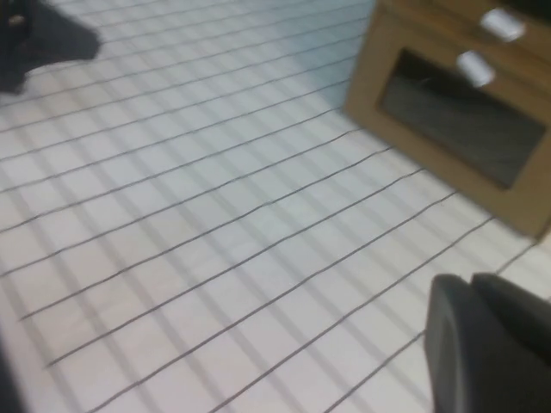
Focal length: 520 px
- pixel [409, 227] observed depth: 525 mm.
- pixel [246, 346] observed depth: 397 mm.
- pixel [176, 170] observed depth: 546 mm.
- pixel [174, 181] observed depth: 533 mm.
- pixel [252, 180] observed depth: 551 mm.
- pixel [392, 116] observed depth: 611 mm.
